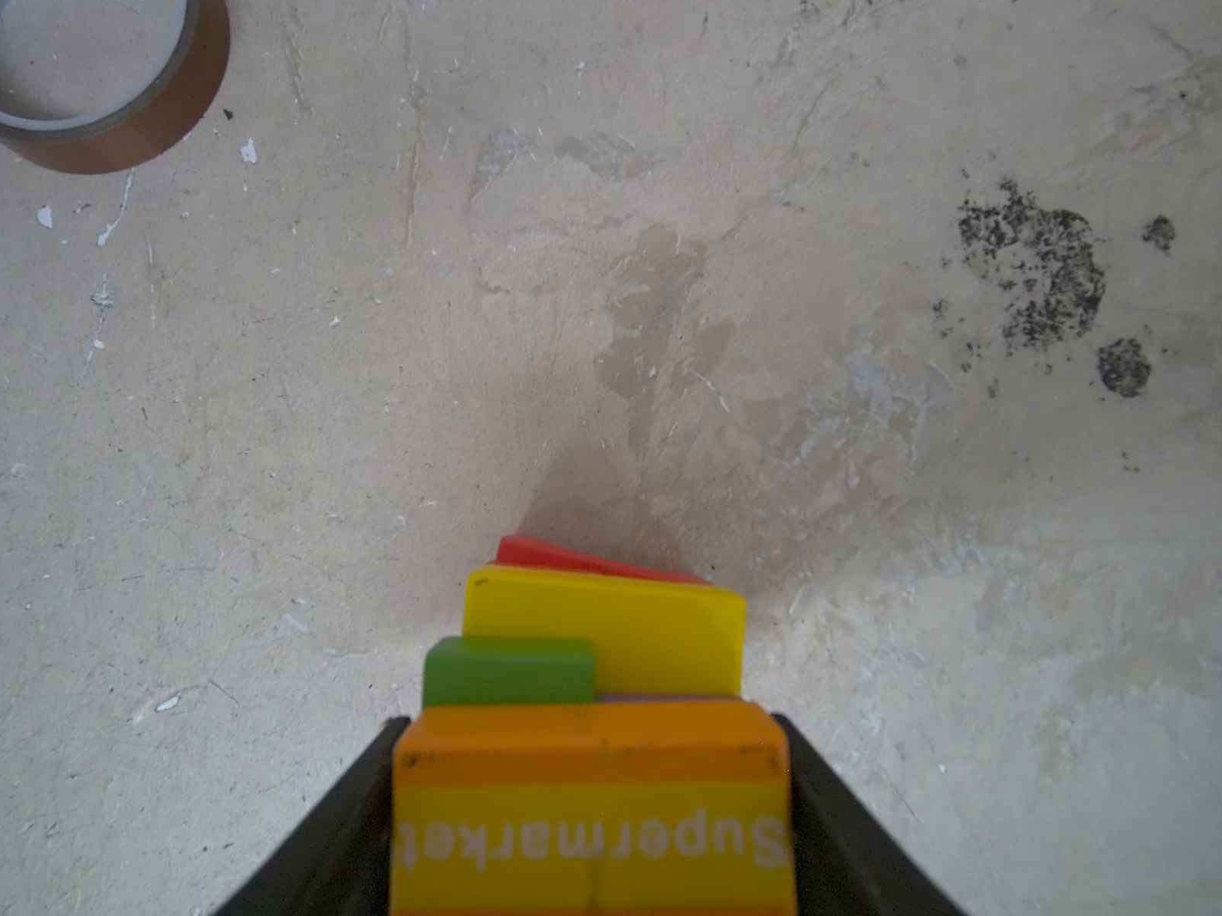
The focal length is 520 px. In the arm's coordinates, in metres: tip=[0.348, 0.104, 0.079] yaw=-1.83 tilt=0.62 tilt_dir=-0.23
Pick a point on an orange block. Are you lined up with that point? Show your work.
Orange block: pixel (591, 792)
Spot straight below the gripper: (579, 750)
Error right in the image ≈ 0.002 m
Error up in the image ≈ 0.001 m
Image right, in the arm's axes = (cos(yaw), sin(yaw)) = (cos(-1.83), sin(-1.83)) = (-0.256, -0.967)
Image up, in the arm's axes = (-sin(yaw), cos(yaw)) = (0.967, -0.256)
Move = error right * image right + error up * image up = 0.002 * (-0.256, -0.967) + 0.001 * (0.967, -0.256) = (0.000, -0.002) m
New position = tip + move = (0.348, 0.104) + (0.000, -0.002) = (0.348, 0.102) m
Length of the move = sqrt(0.000^2 + (-0.002)^2) = 0.002 m
Lined up (within 0.02 m)? 0.002 < 0.02, so yes
